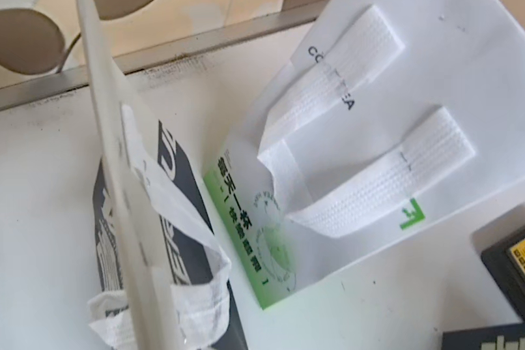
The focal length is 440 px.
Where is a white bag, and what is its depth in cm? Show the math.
Location: (421, 107)
Edge pixels: (329, 2), (436, 222)
Apparent size = sqrt((436 - 329)^2 + (222 - 2)^2) = 245 px
True size: about 12.1 cm
Depth = focal length * true size / apparent size = 440 * 12.1 / 245 = 21.7 cm
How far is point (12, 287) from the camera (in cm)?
33.9
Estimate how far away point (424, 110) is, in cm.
21.5
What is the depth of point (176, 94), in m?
0.443
